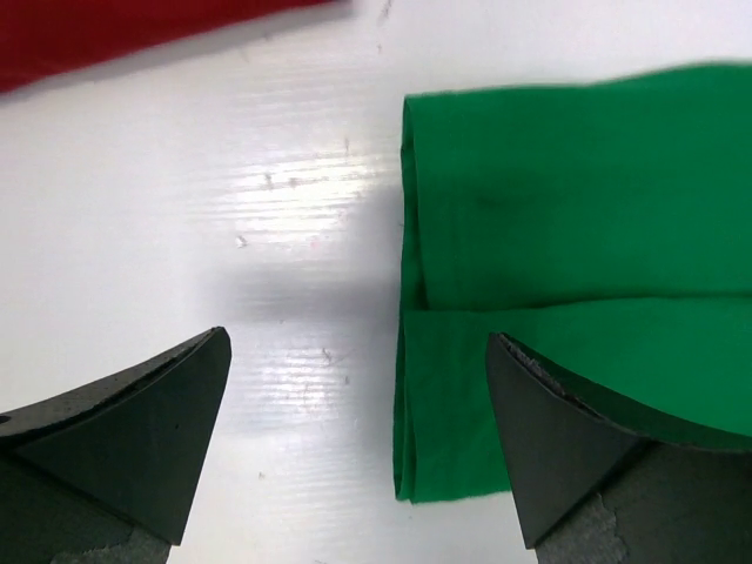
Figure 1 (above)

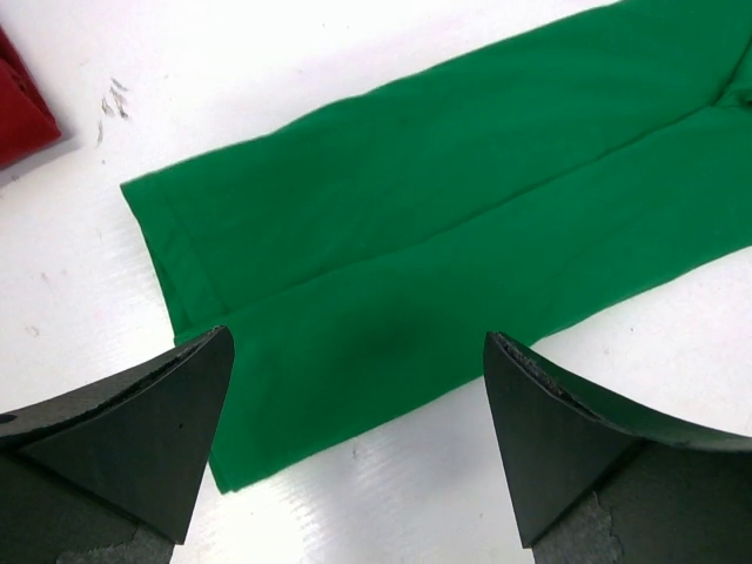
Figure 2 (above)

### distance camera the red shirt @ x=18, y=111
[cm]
24.2 cm.

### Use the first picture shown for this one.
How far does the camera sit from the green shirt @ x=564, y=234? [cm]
20.1 cm.

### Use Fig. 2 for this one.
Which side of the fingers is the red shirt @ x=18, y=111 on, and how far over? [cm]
Left 18.5 cm.

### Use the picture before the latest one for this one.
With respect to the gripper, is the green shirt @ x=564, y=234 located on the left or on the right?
Right.

